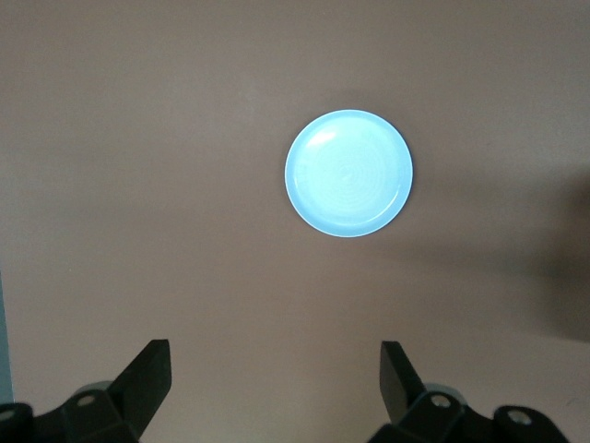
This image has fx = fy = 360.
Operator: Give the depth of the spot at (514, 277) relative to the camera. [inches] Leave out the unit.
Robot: 20.8
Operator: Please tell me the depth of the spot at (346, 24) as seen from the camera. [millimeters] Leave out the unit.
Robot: 500
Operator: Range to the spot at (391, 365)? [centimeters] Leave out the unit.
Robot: 13.1
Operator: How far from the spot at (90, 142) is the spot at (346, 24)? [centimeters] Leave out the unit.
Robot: 45.8
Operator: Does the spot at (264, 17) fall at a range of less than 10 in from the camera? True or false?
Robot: False.
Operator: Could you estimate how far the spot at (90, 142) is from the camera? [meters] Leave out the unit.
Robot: 0.607
